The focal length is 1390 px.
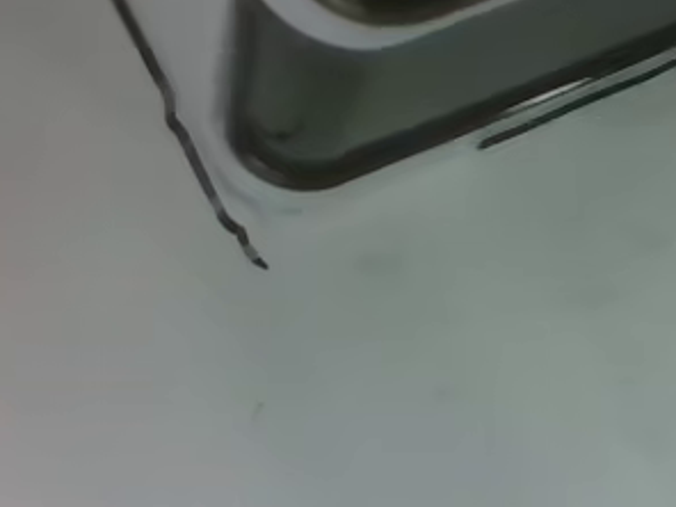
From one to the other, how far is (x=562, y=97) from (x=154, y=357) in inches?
4.29

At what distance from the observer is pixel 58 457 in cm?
31.1

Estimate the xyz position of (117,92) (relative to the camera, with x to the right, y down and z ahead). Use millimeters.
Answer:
(-49, -36, 319)

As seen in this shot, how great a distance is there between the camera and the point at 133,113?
318 mm

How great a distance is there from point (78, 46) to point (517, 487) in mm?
139

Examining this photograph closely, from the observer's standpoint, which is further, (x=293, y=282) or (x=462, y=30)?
(x=293, y=282)

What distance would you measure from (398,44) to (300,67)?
0.02m

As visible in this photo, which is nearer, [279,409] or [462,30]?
[462,30]

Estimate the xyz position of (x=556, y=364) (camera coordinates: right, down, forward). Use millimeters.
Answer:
(50, 25, 315)

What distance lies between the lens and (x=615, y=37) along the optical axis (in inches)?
11.67

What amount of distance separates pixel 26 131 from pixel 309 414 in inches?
3.47

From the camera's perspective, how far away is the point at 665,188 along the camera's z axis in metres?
0.32

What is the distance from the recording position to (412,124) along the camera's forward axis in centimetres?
29.8

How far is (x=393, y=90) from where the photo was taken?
26.9 cm

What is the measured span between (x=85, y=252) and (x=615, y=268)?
11.9 centimetres

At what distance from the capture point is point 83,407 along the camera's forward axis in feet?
1.02

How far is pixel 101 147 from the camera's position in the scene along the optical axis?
31.8 centimetres

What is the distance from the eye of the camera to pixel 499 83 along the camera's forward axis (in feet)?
0.96

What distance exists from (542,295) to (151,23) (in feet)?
0.34

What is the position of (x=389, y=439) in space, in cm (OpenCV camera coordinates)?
(1.1, 4.2, 31.3)
